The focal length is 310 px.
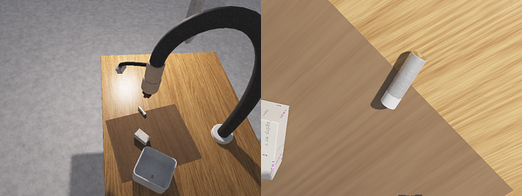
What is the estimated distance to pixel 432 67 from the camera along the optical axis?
25.5 centimetres

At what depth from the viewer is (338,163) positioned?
11.83 inches

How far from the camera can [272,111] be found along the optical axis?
0.843ft

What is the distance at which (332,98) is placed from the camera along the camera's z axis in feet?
0.879

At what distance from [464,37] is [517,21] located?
42 mm

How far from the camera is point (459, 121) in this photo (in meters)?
0.280

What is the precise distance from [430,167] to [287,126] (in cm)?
13.9

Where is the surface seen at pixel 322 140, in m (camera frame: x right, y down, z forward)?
(-0.064, 0.039, 0.288)

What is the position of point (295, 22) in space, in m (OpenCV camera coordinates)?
(-0.074, -0.058, 0.238)

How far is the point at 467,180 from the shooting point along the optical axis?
310 millimetres

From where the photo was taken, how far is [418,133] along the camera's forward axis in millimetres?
284

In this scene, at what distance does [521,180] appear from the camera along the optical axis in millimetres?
311

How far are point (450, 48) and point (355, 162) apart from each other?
141 mm

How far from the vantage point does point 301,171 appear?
305 mm

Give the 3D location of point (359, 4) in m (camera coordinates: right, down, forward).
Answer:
(-0.024, -0.070, 0.232)
